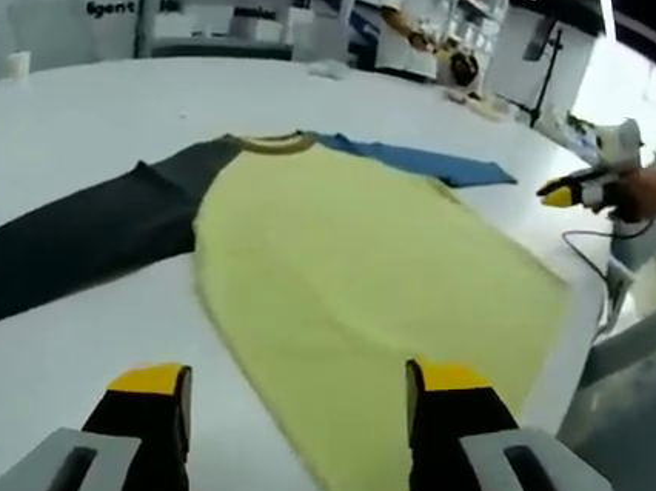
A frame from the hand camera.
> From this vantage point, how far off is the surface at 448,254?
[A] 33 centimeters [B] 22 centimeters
A
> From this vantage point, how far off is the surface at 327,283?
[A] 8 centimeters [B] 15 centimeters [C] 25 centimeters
C
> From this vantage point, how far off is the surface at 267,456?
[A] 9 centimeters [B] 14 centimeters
B
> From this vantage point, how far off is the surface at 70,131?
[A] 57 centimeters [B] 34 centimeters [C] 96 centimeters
B
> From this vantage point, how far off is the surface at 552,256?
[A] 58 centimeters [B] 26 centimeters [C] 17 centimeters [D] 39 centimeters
D
